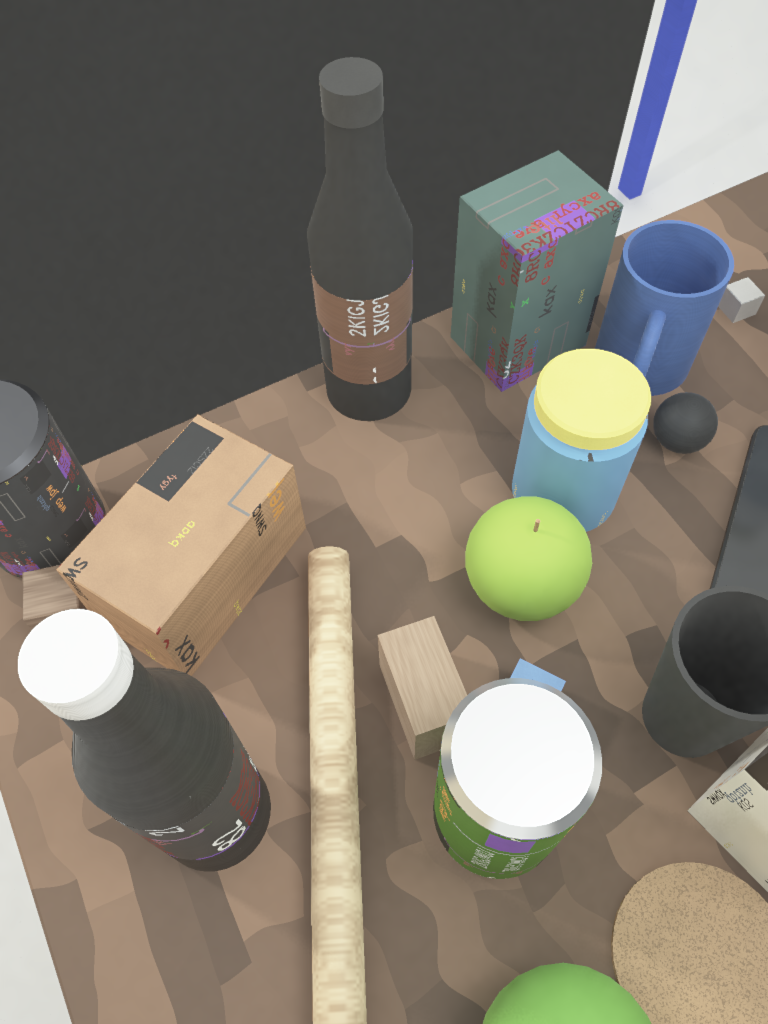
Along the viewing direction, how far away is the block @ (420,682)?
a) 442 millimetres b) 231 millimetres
a
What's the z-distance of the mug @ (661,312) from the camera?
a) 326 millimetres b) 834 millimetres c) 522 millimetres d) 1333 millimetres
c
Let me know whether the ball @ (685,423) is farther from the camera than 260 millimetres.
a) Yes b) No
a
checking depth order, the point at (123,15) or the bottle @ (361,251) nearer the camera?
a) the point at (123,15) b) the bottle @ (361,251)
b
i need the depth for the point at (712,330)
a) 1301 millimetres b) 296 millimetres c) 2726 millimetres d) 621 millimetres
d
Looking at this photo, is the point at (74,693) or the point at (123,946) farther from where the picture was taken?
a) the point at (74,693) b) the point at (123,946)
b
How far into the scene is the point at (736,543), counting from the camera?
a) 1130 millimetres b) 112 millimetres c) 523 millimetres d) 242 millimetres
c
